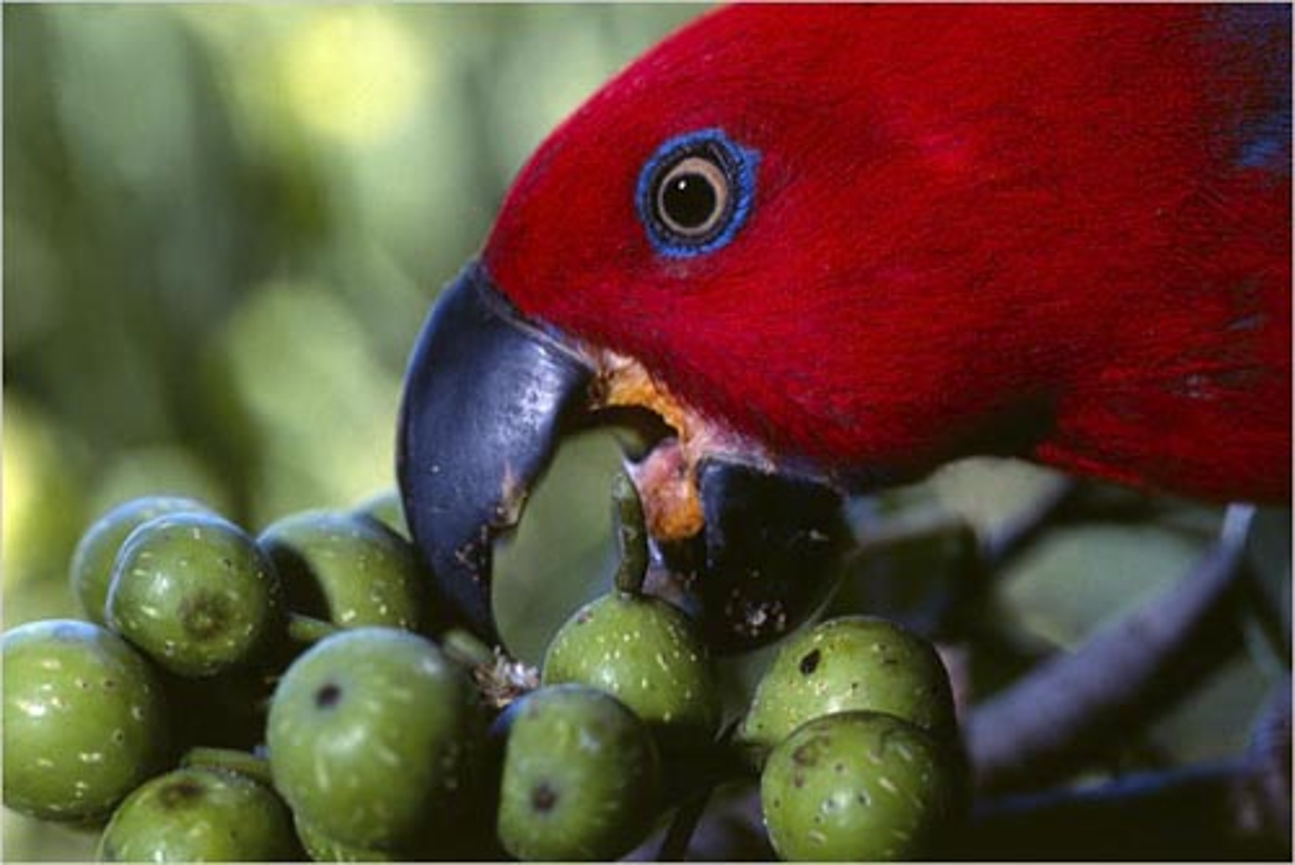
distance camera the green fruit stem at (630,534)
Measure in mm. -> Approx. 266 millimetres.
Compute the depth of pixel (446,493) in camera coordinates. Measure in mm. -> Approx. 344 millimetres.
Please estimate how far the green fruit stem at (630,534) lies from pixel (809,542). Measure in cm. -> Approx. 9.5 centimetres.
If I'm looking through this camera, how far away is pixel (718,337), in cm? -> Approx. 35.7 centimetres.
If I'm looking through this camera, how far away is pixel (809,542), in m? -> Approx. 0.357 metres.
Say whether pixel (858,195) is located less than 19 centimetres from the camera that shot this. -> No.
